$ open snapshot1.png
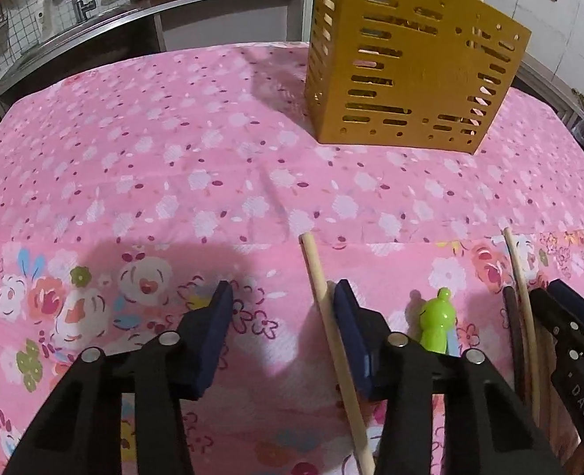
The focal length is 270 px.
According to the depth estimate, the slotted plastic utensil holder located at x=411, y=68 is 13.4 centimeters from the camera.
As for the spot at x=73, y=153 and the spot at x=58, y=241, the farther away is the spot at x=73, y=153.
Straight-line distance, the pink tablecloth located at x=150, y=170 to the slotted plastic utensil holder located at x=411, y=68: 18.2 centimeters.
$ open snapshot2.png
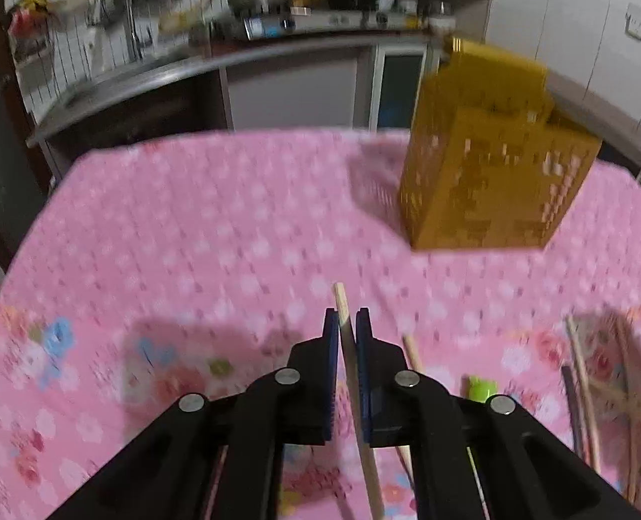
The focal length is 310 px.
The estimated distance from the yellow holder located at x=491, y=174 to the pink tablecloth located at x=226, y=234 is 22.1 centimeters.
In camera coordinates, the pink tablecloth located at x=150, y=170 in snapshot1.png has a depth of 16.1 centimeters.
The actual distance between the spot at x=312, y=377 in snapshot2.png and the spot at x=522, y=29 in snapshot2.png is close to 187.6 centimeters.
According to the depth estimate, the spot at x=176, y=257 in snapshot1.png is 13.3 centimeters from the camera.
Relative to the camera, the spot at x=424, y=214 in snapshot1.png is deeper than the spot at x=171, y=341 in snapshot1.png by 8.2 centimeters.
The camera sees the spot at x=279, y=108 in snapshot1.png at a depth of 20.1 centimeters.
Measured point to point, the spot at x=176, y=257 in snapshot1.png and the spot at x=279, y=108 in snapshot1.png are 14.2 centimeters apart.
